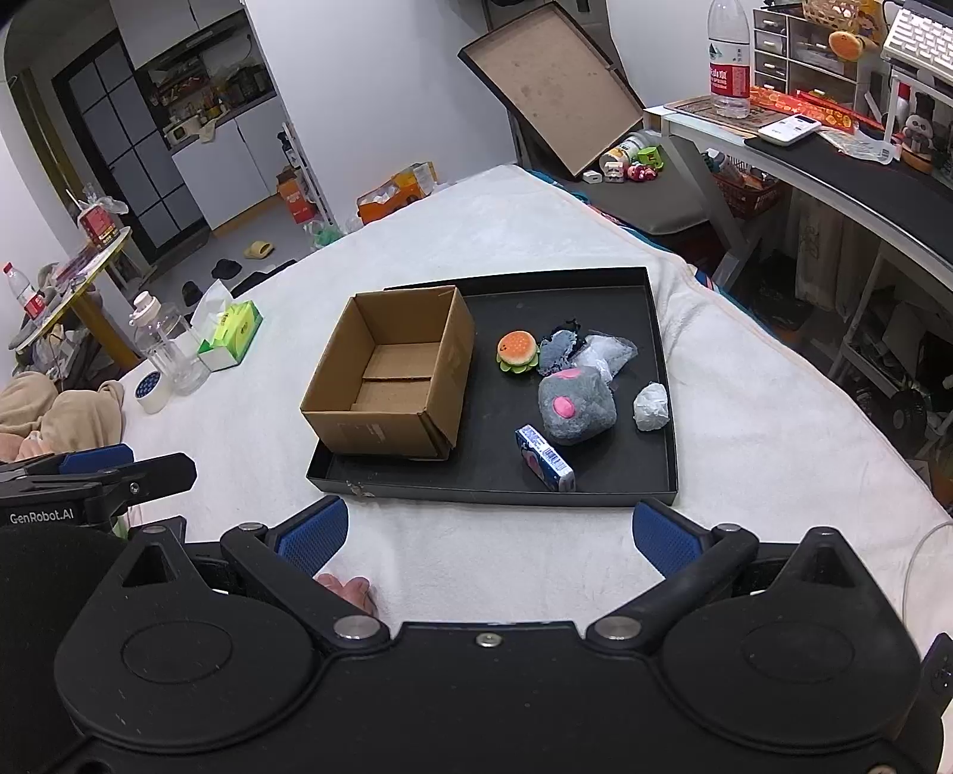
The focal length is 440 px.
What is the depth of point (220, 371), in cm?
76.1
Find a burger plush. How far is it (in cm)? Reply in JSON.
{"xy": [517, 352], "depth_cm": 54.0}
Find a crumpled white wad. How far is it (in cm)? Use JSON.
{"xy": [651, 405], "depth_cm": 44.6}
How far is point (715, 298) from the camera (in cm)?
56.0
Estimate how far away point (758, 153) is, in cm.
41.6
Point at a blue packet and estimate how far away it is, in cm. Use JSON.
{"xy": [545, 457], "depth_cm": 41.9}
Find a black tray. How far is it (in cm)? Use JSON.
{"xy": [620, 467], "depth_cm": 45.1}
